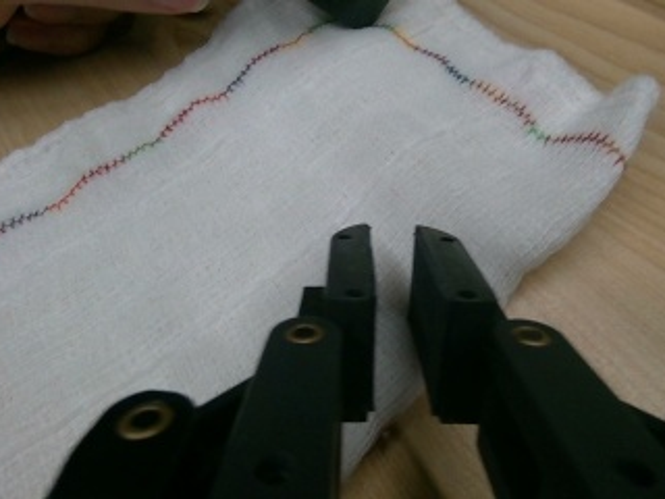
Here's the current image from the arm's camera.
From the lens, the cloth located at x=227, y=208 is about 12.3 centimeters away.
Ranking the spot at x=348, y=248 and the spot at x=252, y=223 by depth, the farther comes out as the spot at x=252, y=223.
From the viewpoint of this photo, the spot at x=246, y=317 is 10.1 centimeters away.
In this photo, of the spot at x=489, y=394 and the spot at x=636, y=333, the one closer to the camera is the spot at x=489, y=394.
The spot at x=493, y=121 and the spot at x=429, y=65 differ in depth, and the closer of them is the spot at x=493, y=121.
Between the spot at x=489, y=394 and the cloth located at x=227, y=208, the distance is 8.3 centimeters.
